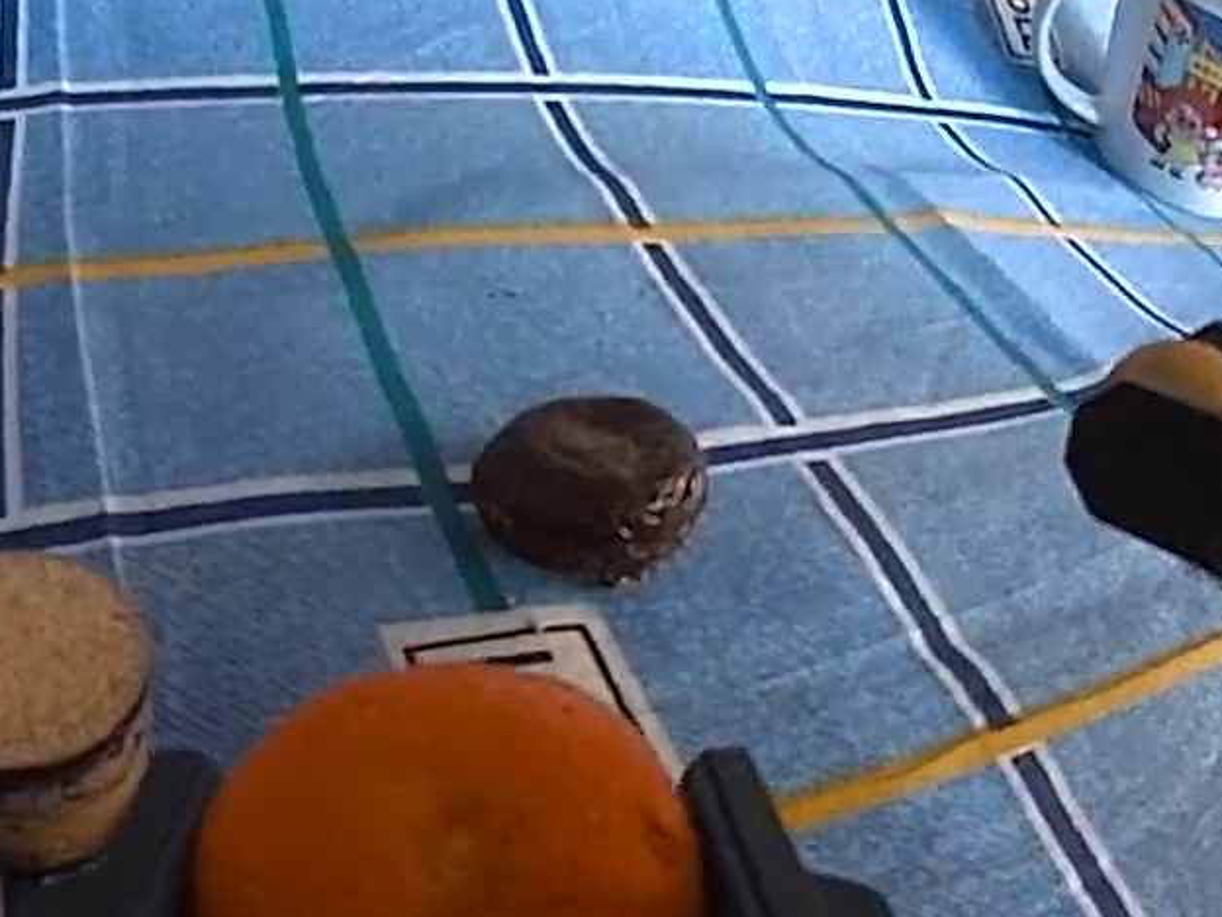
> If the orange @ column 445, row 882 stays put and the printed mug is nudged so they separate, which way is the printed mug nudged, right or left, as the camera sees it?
right
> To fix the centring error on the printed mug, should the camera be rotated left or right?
right
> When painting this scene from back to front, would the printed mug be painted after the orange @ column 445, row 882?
no
